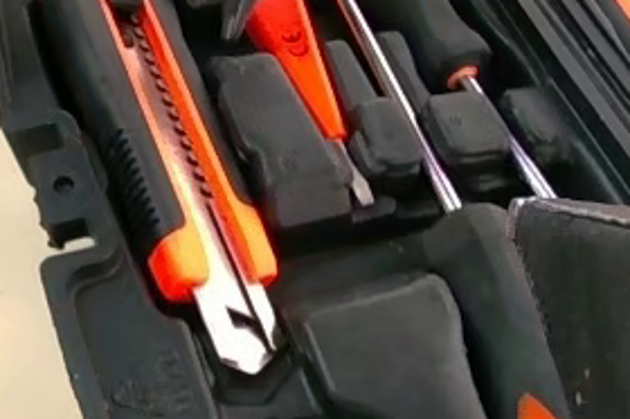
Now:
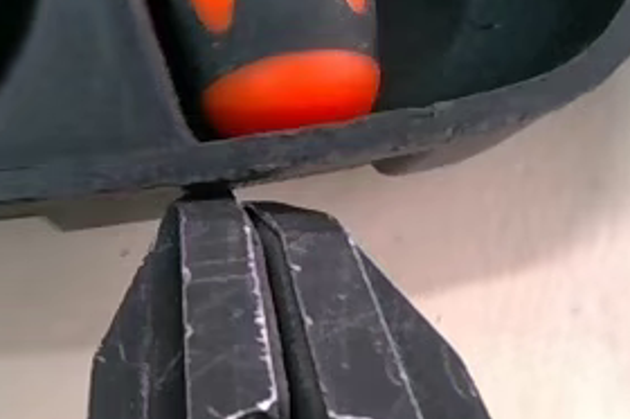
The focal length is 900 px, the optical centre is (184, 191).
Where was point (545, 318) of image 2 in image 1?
out of view
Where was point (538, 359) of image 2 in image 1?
out of view
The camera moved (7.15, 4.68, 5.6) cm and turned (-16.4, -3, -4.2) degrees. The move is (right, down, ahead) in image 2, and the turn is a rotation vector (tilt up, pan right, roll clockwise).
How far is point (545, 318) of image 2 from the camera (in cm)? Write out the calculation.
Same point in image 1: out of view, so can't triangulate
Depth by eye ≈ 12.6 cm
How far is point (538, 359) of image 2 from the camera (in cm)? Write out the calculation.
Same point in image 1: out of view, so can't triangulate
Depth by eye ≈ 12.4 cm
